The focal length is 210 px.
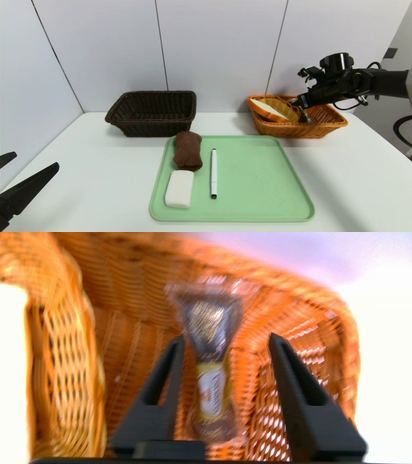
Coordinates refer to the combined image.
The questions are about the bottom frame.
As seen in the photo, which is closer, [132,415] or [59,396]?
[132,415]

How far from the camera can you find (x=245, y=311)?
162 millimetres

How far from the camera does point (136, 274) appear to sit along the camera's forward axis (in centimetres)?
13.9

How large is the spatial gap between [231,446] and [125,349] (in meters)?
0.13

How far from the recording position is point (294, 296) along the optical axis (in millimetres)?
141

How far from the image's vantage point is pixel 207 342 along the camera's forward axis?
0.416 feet

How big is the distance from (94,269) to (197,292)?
7.1 cm

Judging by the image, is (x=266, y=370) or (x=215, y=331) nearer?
(x=215, y=331)

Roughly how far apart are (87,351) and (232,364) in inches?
5.01

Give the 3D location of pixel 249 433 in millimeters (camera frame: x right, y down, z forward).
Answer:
(39, 79, 194)

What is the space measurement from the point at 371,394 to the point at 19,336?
0.33m

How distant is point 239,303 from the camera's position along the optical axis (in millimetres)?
135

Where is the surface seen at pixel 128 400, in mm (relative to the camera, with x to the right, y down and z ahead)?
(-67, 43, 175)

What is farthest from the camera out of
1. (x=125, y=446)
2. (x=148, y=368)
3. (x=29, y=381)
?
(x=148, y=368)

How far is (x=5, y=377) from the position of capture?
106 millimetres

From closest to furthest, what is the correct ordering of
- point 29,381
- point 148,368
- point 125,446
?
point 125,446 < point 29,381 < point 148,368

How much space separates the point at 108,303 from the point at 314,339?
16.4 cm

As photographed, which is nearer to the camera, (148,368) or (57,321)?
(57,321)

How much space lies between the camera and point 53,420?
4.47 inches

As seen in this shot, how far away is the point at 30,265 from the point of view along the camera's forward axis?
12.2 cm

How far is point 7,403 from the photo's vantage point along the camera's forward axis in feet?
0.34

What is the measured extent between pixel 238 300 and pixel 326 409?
0.08m

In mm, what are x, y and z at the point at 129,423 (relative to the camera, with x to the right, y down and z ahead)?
(-26, 25, 71)
